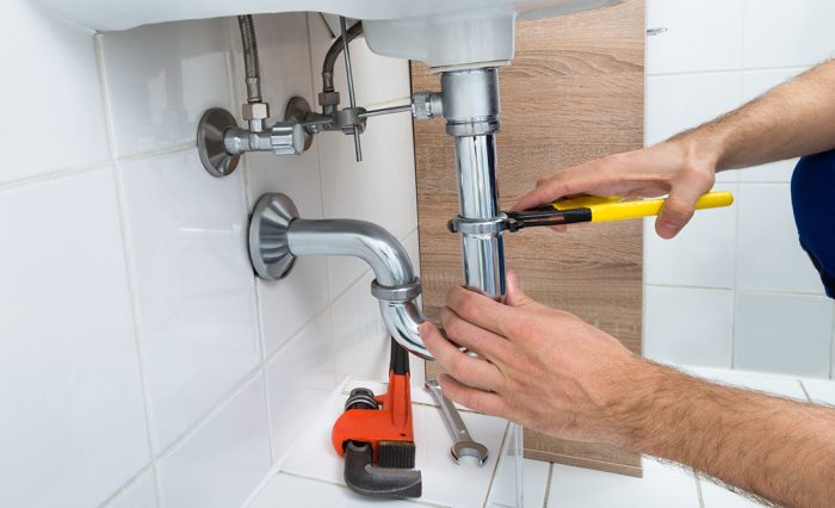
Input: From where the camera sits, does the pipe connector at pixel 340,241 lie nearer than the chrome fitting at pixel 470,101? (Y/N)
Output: N
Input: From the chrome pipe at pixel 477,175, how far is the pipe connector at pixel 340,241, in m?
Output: 0.180 m
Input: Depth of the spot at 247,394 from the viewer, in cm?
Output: 92.0 cm
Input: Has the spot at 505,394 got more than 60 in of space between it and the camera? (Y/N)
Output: N
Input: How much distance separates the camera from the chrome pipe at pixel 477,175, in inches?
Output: 31.9 in
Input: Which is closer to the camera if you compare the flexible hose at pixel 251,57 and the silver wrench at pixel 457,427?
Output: The flexible hose
